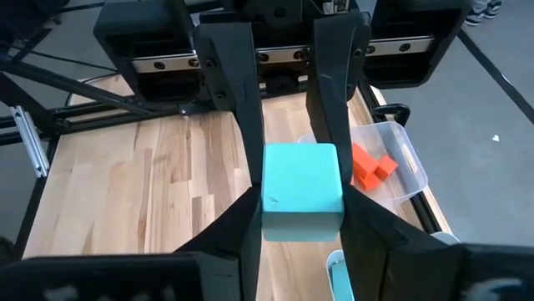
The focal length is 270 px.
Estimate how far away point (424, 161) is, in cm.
153.5
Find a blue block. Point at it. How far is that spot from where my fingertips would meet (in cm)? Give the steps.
Where the fingertips would meet: at (298, 197), depth ≈ 10.9 cm
Blue block: at (303, 210), depth ≈ 9.6 cm
Ahead = object depth - fingertip depth = 9.6 - 10.9 = -1.3 cm
Right of the fingertips ≈ 0.1 cm
Down from the fingertips ≈ 0.2 cm
Distance = sqrt(ahead^2 + right^2 + down^2) = sqrt((-1.3)^2 + 0.1^2 + 0.2^2) = 1.3 cm
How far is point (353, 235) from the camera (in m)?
0.081
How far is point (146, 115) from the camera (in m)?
0.632
